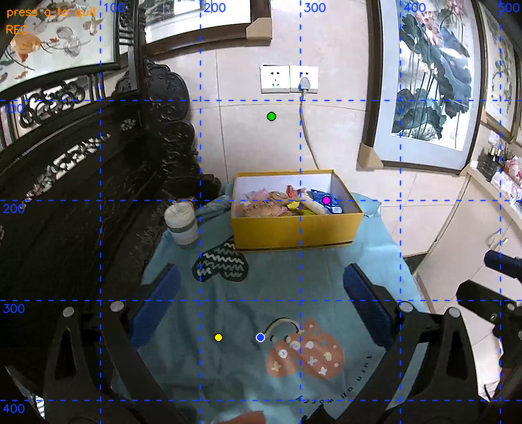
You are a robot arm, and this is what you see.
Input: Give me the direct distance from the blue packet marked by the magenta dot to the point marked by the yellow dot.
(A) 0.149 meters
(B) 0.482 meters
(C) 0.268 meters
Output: B
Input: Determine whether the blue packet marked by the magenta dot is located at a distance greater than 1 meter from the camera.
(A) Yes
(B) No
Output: B
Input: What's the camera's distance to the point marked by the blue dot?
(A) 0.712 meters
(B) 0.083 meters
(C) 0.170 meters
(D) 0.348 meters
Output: D
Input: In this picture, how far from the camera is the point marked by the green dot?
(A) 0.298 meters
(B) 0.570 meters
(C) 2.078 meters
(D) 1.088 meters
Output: B
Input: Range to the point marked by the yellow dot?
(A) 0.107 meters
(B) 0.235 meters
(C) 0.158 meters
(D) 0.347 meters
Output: D
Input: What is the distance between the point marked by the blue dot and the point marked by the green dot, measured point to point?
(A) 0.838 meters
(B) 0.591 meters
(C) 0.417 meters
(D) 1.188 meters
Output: B
